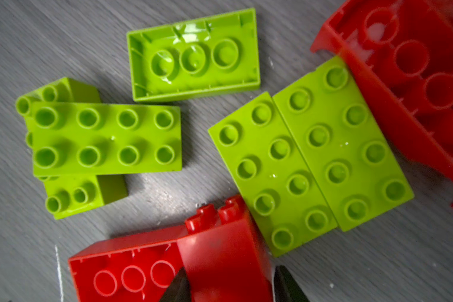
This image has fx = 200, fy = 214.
<question>how much the gripper must go left-right, up-down and front-back for touching the longer upturned red brick at <125, 279>? (Unit: centimetres)</question>
<answer>5 cm to the left, 1 cm down and 0 cm forward.</answer>
<question>Is the small red brick at <227, 268> less than 3 cm from the gripper's fingertips? Reply YES or NO.</question>
<answer>YES.</answer>
